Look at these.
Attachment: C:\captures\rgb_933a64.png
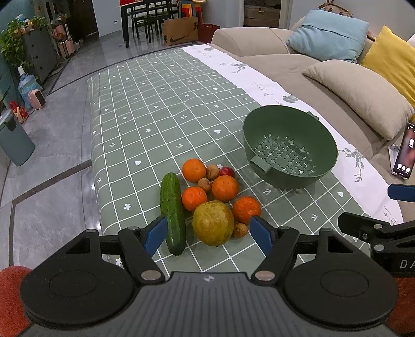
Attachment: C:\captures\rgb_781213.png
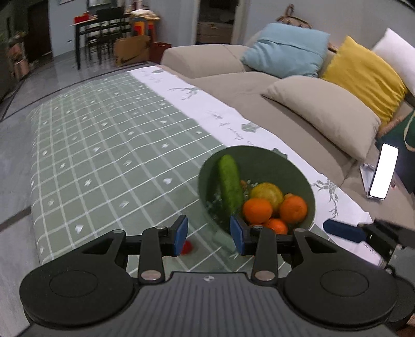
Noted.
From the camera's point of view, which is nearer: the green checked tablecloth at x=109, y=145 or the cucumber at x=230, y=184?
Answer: cucumber
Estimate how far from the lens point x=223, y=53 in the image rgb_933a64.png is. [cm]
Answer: 79.5
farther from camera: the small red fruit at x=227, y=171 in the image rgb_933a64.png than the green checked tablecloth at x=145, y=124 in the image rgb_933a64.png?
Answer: No
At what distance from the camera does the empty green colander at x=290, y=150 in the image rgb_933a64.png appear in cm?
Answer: 41.6
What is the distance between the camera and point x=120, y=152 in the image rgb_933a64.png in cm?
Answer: 42.1
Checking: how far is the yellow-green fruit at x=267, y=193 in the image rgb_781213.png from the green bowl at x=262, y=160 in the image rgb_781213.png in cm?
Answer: 7.7
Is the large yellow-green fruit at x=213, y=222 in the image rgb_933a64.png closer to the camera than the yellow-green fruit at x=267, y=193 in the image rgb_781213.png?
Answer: Yes
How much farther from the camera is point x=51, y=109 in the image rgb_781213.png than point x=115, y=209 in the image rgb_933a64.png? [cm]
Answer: 20.2
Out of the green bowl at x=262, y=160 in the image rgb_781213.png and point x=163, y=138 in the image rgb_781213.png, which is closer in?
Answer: green bowl at x=262, y=160 in the image rgb_781213.png
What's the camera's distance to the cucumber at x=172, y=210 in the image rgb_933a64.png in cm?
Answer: 29.8
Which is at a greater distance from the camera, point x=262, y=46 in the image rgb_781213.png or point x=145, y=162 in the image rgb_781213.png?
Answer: point x=262, y=46 in the image rgb_781213.png
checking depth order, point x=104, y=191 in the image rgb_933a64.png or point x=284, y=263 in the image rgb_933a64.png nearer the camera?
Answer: point x=284, y=263 in the image rgb_933a64.png
